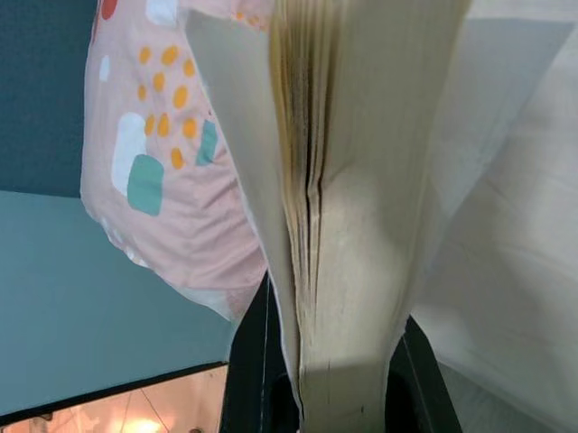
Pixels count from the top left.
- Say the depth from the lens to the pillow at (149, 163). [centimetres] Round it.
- Close to 33 cm.
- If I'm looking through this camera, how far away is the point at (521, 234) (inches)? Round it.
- Estimated at 7 in.
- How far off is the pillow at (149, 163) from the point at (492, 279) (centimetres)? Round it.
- Roughly 29 cm.
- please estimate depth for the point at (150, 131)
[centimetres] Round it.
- Estimated at 33 cm.
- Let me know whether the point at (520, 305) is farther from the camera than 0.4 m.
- No
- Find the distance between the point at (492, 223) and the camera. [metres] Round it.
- Approximately 0.20 m.
